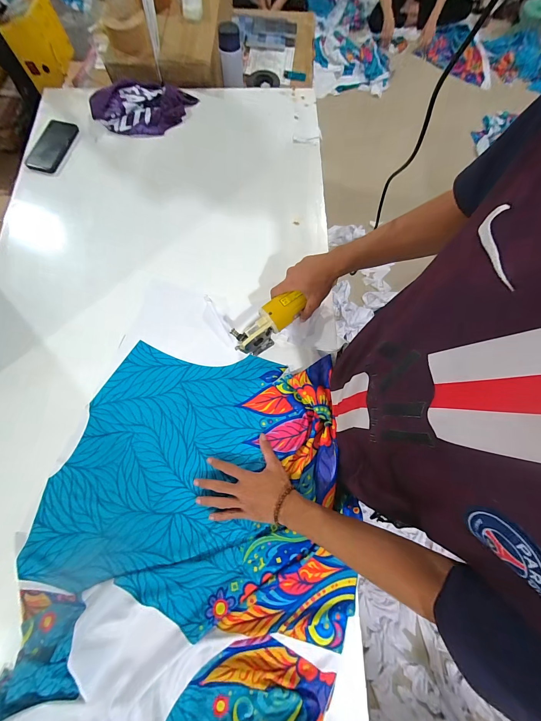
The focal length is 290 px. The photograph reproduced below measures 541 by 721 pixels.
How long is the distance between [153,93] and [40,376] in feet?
2.70

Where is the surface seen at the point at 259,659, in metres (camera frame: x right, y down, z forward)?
(-0.018, 0.488, 0.464)

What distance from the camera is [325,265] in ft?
1.61

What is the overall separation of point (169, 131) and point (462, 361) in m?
0.96

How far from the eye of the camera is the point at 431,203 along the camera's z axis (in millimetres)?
414

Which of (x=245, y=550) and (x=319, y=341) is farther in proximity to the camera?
(x=319, y=341)

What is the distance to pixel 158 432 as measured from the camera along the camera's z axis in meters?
0.56

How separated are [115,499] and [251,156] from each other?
3.222ft

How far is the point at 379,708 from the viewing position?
3.413ft

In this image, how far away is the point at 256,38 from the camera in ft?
3.37

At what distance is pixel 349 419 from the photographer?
0.45 meters

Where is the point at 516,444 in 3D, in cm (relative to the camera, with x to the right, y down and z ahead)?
(16.0, 5.4, 18.5)

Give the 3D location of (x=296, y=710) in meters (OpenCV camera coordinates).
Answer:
(0.040, 0.544, 0.443)

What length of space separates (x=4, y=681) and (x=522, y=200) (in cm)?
86.0

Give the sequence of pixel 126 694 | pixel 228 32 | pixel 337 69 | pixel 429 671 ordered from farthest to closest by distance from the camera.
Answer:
pixel 337 69, pixel 429 671, pixel 228 32, pixel 126 694

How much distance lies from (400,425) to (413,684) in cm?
146.1

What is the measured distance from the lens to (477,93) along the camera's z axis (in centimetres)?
190.6

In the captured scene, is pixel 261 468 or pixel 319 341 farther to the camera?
pixel 319 341

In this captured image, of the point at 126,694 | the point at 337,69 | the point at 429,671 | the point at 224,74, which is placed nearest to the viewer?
the point at 126,694

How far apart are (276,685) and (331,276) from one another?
667mm

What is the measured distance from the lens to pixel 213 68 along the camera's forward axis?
2.811 ft

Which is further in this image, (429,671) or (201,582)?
(429,671)

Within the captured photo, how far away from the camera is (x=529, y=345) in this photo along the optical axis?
0.18 meters
